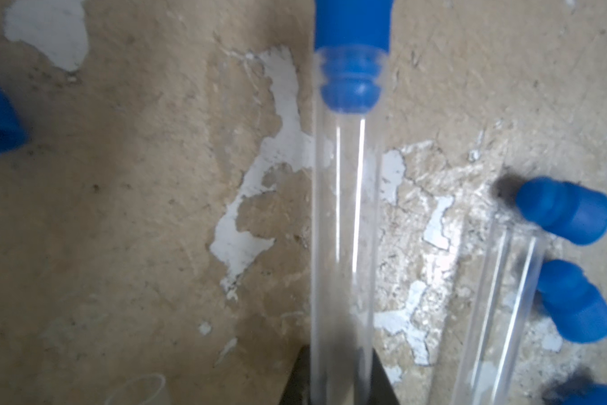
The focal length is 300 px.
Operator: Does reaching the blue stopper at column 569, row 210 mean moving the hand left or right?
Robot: Right
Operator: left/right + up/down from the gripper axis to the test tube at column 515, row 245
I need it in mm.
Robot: 59 mm right and 29 mm up
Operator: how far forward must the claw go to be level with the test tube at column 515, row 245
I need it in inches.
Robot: 0.8 in
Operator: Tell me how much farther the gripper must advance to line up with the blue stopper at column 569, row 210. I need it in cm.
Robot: 1.3 cm
